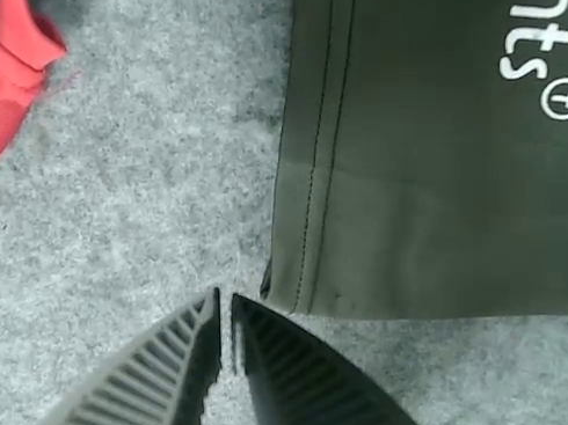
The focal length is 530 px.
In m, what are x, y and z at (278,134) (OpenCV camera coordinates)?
(-0.002, -0.024, 0.163)

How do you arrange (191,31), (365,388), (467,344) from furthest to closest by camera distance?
(467,344)
(191,31)
(365,388)

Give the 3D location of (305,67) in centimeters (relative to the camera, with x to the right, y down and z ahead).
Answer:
(0.6, -4.1, 15.1)

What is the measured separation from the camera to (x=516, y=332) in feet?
0.71

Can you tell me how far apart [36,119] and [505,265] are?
163 millimetres

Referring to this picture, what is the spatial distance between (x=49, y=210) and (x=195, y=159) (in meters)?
0.05

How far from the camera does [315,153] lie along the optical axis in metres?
0.17

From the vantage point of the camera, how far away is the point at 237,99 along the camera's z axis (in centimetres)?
15.7

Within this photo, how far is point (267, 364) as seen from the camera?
0.10 metres

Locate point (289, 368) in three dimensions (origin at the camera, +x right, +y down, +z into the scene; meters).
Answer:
(0.001, 0.030, 0.101)

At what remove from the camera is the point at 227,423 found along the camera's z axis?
19.7 cm

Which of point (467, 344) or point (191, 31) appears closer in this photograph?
point (191, 31)

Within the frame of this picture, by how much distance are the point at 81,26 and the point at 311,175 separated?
7.9 cm

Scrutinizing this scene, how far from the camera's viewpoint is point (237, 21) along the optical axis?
14.7 centimetres

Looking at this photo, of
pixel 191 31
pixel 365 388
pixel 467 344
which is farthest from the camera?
pixel 467 344

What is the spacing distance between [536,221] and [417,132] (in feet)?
0.18

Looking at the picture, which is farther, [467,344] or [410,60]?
[467,344]

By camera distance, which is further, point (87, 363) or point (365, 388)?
point (87, 363)

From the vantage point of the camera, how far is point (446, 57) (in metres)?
0.15

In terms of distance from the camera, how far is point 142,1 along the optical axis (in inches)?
5.58

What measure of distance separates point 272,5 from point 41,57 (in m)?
0.06

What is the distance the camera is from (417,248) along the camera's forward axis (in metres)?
0.19

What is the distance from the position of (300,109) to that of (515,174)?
7.4 centimetres
